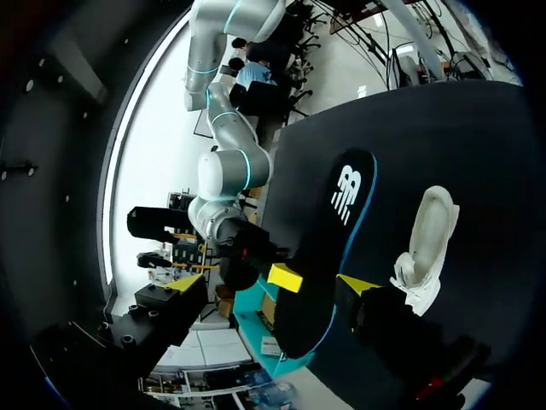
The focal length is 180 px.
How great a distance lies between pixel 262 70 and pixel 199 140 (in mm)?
1586

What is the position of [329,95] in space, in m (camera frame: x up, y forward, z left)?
(1.339, 1.733, -0.683)

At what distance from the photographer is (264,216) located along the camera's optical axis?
37.48 inches

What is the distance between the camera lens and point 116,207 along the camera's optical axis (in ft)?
7.483

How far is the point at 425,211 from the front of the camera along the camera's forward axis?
0.237 metres

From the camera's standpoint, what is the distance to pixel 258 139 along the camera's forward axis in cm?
337.5

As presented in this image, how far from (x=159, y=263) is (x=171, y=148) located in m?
1.867

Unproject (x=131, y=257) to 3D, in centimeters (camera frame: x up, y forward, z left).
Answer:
(-88.8, 250.4, 257.8)

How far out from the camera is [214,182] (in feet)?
1.168

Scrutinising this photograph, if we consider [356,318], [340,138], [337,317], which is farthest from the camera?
[340,138]

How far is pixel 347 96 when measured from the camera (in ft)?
4.871

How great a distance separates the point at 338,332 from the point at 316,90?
2509mm

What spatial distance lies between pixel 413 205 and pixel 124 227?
3600 millimetres

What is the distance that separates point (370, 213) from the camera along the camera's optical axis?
0.426 meters

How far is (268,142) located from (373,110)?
2.713 m

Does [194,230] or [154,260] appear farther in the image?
[194,230]

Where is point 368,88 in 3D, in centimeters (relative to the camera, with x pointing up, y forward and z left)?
(114.4, 124.0, -91.4)

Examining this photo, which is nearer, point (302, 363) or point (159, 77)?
point (302, 363)

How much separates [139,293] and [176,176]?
3.130 meters

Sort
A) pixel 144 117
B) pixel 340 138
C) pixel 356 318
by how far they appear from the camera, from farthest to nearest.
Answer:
pixel 144 117
pixel 340 138
pixel 356 318

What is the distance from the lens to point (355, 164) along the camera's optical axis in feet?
0.552

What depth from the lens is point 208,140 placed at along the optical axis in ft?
9.387

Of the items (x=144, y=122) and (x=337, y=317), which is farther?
(x=144, y=122)
